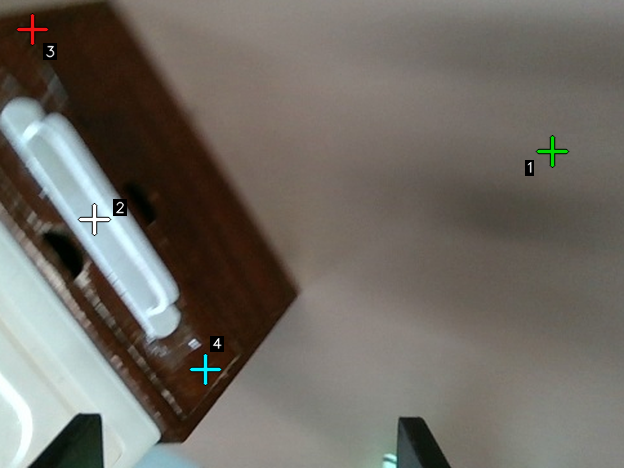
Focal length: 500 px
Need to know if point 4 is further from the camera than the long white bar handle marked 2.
yes

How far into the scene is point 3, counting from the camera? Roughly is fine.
0.38 m

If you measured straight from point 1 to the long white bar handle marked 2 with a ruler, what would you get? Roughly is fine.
0.34 m

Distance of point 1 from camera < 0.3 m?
no

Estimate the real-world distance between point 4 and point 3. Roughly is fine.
0.31 m

